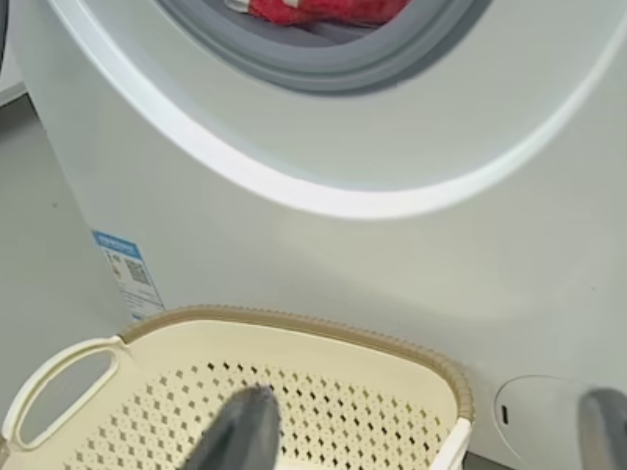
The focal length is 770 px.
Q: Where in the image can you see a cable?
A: Not in view
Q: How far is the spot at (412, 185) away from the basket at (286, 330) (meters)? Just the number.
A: 0.149
